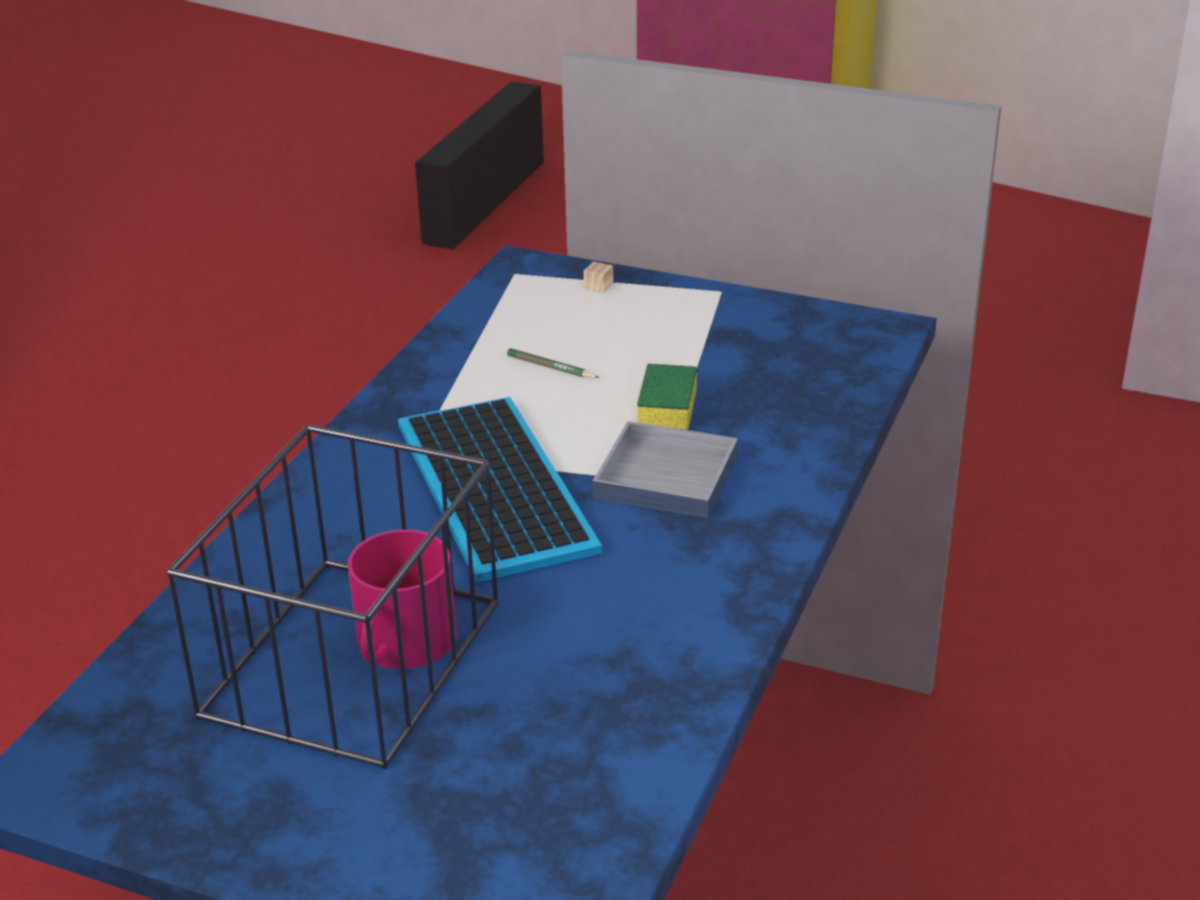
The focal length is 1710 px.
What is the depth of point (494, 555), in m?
1.597
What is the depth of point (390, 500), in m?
1.779
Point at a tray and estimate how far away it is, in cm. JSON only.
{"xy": [665, 469], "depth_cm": 181.2}
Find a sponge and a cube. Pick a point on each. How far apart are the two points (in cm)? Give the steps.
Sponge: pixel (667, 395), depth: about 188.1 cm
Cube: pixel (598, 277), depth: about 214.0 cm
Offset across the image: about 17.4 cm
Depth offset = 214.0 - 188.1 = 25.9 cm
Straight-line distance = sqrt(offset across the image^2 + depth offset^2) = sqrt(17.4^2 + 25.9^2) = 31.2 cm
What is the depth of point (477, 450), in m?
1.824
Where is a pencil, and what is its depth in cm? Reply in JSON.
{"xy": [550, 363], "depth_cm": 199.1}
